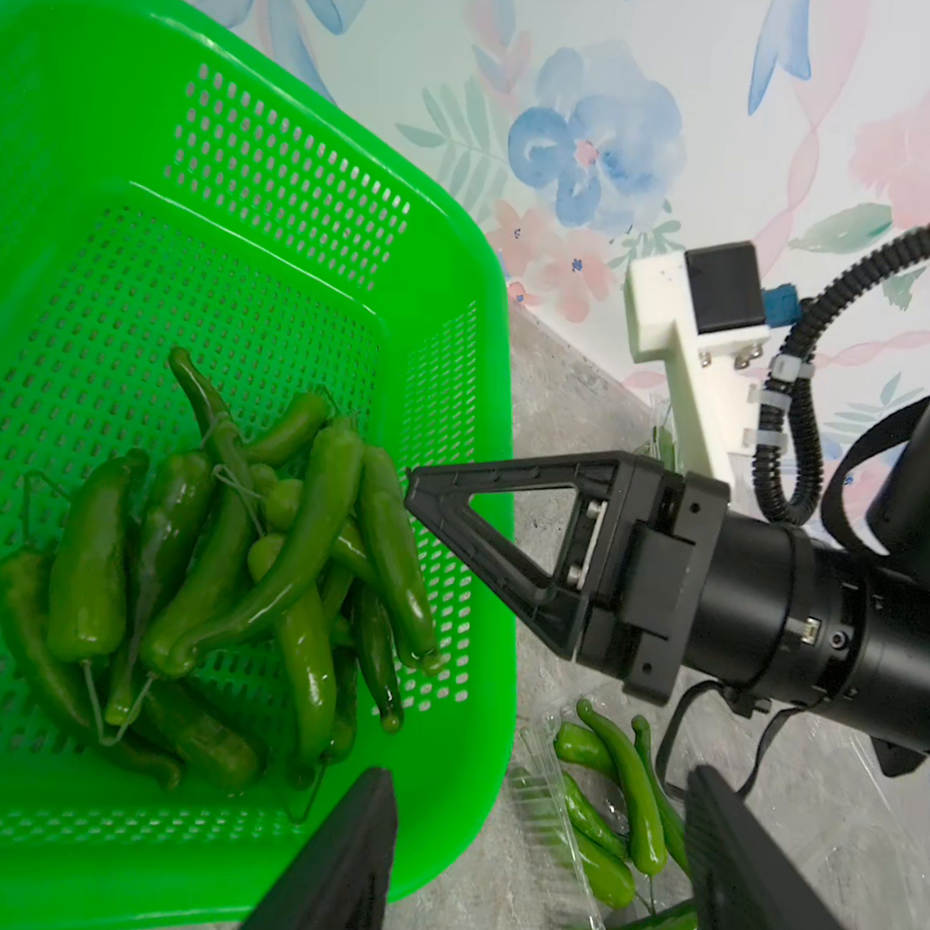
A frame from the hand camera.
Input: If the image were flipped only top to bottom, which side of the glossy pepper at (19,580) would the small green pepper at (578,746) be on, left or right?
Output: Right
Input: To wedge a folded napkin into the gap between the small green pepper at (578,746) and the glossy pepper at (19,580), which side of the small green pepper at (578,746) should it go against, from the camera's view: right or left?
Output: Left
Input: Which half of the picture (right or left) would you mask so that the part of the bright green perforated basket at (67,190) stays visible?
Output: Right
